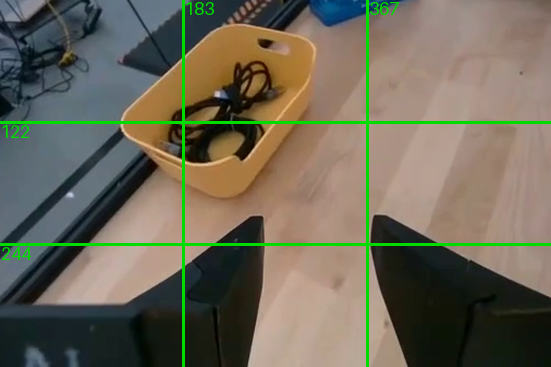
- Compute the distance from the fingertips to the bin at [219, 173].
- 23.1 centimeters
